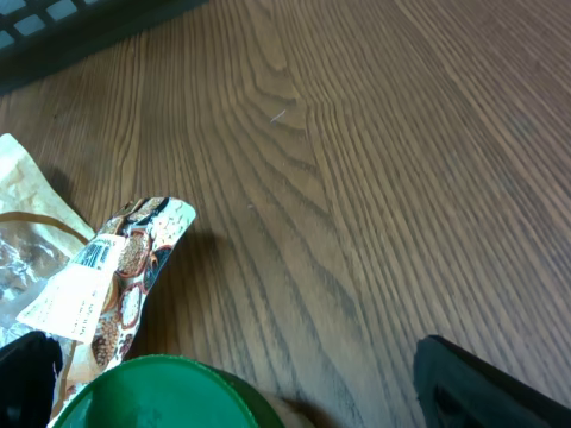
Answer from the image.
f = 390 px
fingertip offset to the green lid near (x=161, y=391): 2.0 cm to the left; 0.9 cm down; 0.4 cm back
